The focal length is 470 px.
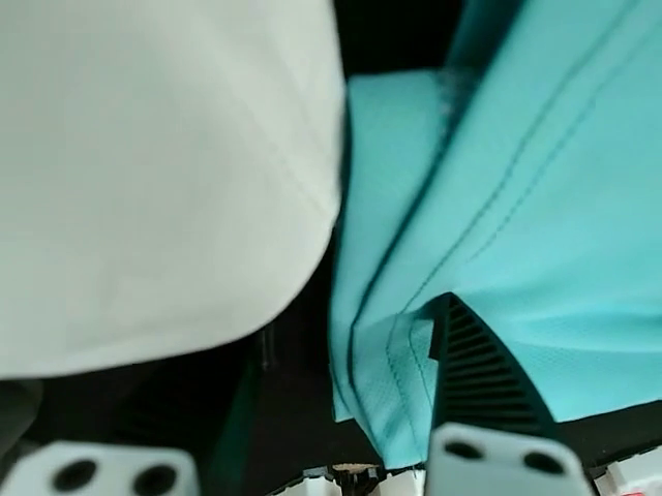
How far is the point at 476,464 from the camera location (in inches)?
2.92

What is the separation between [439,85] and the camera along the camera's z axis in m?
0.088

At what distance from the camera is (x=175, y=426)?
0.268 feet

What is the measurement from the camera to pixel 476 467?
0.074m

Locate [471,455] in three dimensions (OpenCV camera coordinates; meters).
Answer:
(0.025, 0.035, 0.077)

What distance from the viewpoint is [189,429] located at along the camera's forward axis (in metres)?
0.081

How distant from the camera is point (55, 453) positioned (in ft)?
0.238

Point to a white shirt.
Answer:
[155,155]

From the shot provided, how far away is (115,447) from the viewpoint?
0.075 metres

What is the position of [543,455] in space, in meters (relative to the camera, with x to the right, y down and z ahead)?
(0.036, 0.034, 0.076)

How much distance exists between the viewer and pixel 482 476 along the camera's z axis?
72 mm
